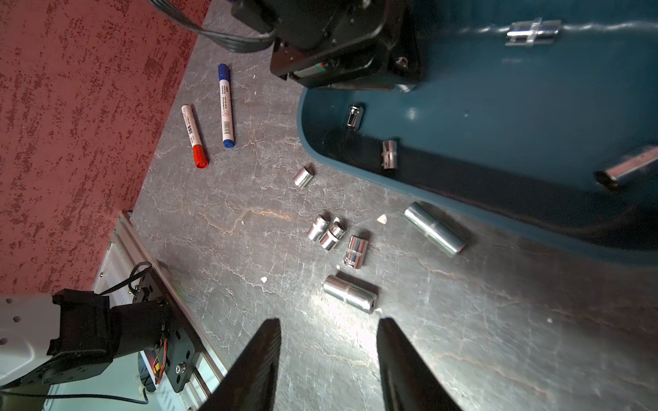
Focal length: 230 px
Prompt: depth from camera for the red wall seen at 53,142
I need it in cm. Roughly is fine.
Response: Roughly 43cm

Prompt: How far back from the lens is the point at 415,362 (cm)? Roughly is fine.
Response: Roughly 7cm

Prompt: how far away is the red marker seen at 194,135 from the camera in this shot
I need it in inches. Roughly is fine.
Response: Roughly 16in

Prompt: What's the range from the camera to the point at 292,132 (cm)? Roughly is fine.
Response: Roughly 29cm

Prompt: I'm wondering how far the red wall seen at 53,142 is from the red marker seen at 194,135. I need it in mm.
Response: Roughly 280mm

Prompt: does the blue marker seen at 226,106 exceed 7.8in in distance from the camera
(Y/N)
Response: Y

